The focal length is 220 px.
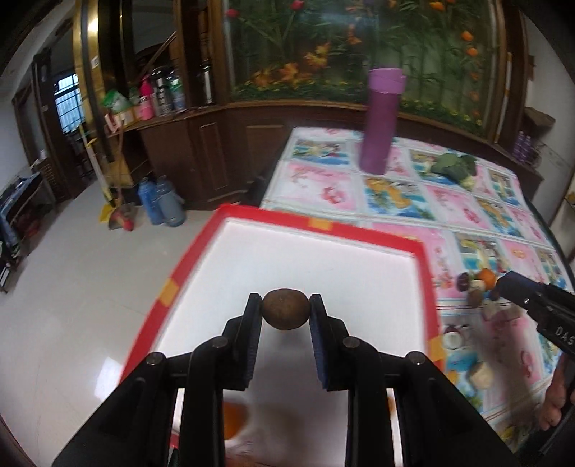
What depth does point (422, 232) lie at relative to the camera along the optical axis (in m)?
0.290

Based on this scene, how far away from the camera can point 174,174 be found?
4.517 feet

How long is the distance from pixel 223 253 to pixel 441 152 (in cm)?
60.2

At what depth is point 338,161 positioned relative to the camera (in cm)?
44.7

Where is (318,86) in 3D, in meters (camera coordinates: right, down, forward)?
(0.194, -0.907, 1.045)

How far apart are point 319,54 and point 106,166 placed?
1905mm

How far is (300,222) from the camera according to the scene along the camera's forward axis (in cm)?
26.6

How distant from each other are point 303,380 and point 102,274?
1.674 m

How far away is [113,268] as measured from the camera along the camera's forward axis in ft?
4.002

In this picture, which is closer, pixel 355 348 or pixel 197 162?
pixel 355 348

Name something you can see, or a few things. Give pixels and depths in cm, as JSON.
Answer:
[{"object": "round brown fruit", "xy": [286, 313], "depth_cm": 10.9}, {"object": "red-rimmed box", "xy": [424, 273], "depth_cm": 21.7}]

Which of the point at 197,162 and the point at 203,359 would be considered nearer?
the point at 203,359

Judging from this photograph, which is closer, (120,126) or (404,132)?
(404,132)

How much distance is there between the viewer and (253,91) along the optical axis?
110.2 centimetres

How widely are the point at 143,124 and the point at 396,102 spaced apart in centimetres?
152.4

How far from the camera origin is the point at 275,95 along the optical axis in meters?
1.092

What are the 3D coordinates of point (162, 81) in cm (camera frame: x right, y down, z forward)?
(-87.7, -115.1, 108.3)

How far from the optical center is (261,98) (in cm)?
111.3
